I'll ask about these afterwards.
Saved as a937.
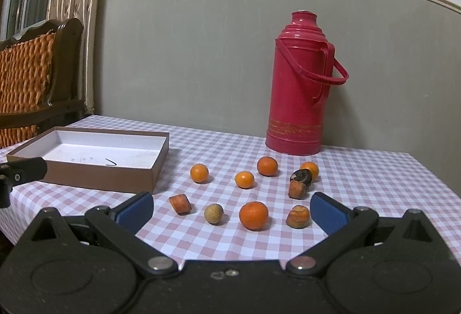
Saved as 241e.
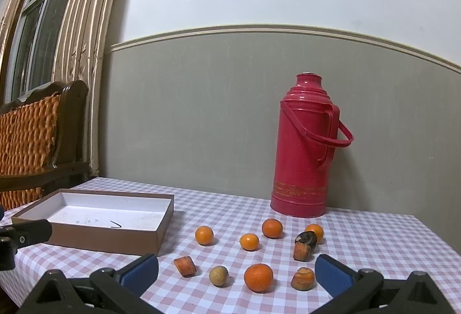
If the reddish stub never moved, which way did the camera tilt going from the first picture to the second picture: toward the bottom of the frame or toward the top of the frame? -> Toward the top of the frame.
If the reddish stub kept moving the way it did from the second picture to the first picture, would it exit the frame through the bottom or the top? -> The top.
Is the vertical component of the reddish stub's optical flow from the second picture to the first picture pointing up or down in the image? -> Up.
